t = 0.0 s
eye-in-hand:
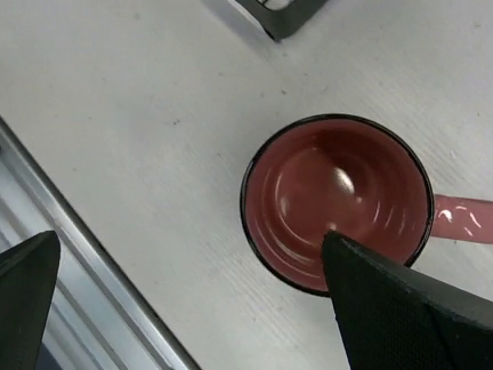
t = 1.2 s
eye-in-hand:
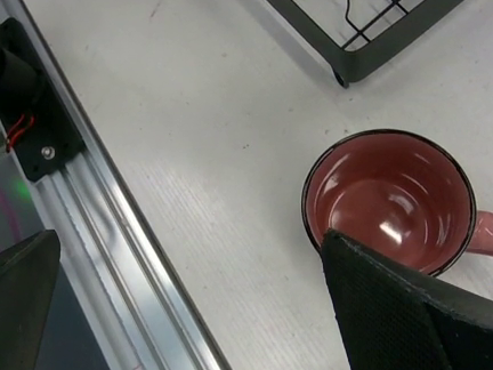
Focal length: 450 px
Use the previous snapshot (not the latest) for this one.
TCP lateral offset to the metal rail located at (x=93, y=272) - Left 79 millimeters.
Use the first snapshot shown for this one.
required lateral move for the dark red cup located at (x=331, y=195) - Right.
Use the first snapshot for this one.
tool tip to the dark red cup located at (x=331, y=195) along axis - 108 millimeters.
